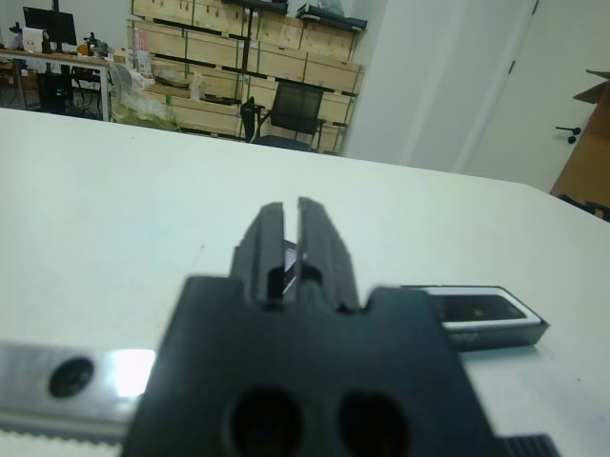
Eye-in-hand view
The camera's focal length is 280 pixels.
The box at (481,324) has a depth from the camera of 0.7 ft.
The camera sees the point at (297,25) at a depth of 9.4 ft.
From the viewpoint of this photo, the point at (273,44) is 9.5 ft away.
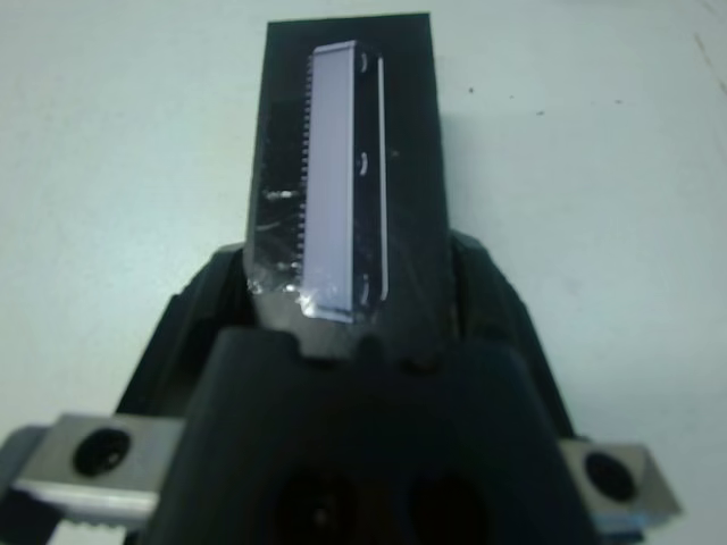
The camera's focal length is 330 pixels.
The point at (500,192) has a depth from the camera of 0.5 ft.
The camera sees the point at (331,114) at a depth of 0.3 ft.
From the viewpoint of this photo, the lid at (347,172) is 0.3 ft away.
